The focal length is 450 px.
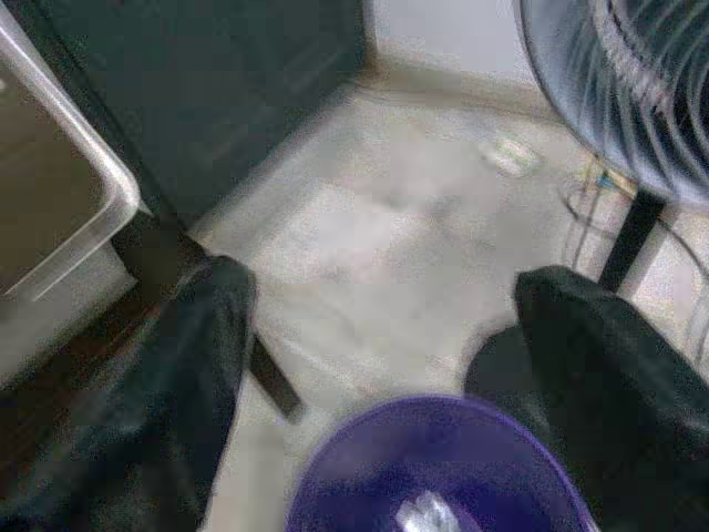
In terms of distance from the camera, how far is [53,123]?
0.324 metres

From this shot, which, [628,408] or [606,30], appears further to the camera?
[606,30]

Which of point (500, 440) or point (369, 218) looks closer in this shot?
point (500, 440)

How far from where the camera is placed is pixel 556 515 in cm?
43.9

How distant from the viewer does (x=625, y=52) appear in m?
0.225

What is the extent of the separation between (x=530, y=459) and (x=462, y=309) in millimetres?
423

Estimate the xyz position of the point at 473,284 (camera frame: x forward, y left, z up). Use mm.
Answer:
(886, -234, -41)

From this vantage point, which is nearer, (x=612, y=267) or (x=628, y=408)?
(x=628, y=408)

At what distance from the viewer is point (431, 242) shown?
37.91 inches

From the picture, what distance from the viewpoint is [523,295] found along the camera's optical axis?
3.99 inches

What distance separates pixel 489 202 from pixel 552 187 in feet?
0.467

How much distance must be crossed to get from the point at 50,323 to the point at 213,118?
71.3cm

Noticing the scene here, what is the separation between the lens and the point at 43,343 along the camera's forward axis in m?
0.386

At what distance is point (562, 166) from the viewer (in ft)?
3.375

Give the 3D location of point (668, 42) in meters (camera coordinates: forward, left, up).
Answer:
(0.212, -0.148, 0.104)

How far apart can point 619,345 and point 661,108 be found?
0.220m

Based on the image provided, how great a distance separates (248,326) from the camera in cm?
10.0

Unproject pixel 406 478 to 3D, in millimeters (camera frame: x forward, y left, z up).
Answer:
(601, -69, -286)

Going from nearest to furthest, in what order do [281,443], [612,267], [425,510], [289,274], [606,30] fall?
[606,30], [612,267], [425,510], [281,443], [289,274]

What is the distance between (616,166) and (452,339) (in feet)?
1.995

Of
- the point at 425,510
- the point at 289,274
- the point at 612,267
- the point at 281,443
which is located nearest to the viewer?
the point at 612,267

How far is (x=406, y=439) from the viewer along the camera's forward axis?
520 millimetres
